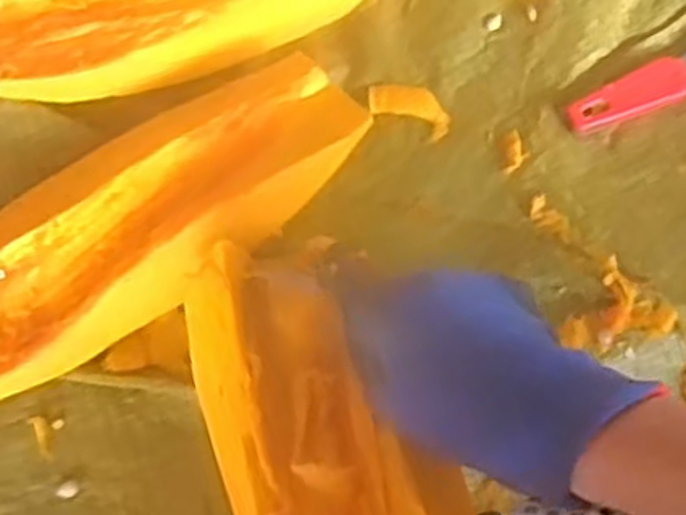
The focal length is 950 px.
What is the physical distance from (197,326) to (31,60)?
0.204 metres

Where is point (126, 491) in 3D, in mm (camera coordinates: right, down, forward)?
(-110, 121, 503)

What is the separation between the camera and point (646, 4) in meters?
0.604

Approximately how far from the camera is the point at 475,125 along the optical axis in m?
0.578

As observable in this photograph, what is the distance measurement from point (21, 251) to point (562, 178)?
0.305m

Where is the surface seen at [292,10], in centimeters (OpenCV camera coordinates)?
(-2.8, -15.1, 59.0)

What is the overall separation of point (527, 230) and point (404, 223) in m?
0.072

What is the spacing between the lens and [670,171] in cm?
54.8

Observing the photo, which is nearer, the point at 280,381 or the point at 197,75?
the point at 280,381

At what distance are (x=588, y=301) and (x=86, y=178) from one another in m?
0.286

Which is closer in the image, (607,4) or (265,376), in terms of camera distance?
(265,376)

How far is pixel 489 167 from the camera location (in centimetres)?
56.4

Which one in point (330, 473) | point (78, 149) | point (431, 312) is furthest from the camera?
point (78, 149)

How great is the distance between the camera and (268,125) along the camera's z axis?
0.545m

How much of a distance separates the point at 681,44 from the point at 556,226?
0.511 feet

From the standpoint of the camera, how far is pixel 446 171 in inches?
22.22

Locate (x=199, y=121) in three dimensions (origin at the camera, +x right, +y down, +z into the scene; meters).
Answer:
(-0.079, -0.076, 0.551)

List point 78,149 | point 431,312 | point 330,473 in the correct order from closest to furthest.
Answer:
point 330,473, point 431,312, point 78,149

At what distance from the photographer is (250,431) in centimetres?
45.7

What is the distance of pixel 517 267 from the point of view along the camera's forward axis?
0.535m

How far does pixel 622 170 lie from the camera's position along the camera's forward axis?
0.556m

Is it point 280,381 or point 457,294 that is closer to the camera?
point 280,381
